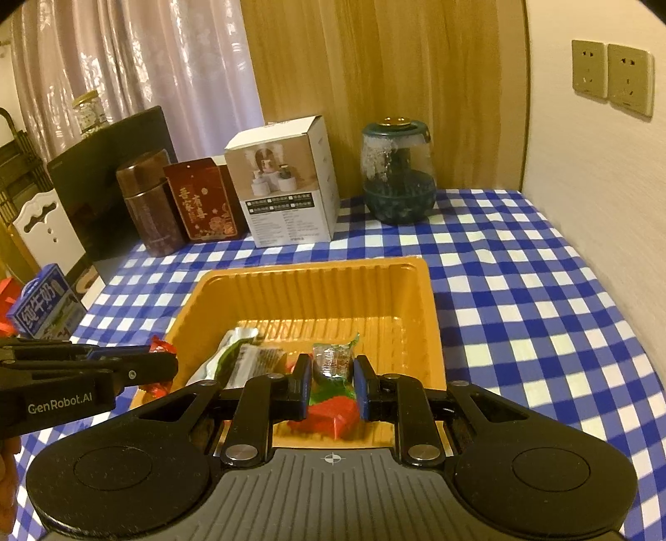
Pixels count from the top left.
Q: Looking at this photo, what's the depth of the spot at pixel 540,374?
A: 260 millimetres
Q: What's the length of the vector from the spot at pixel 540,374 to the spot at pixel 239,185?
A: 474 millimetres
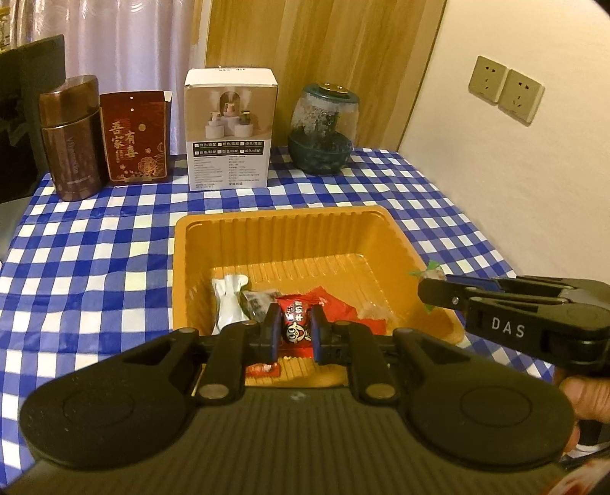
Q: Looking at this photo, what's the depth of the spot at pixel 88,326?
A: 241 millimetres
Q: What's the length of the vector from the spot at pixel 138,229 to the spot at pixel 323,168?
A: 343 millimetres
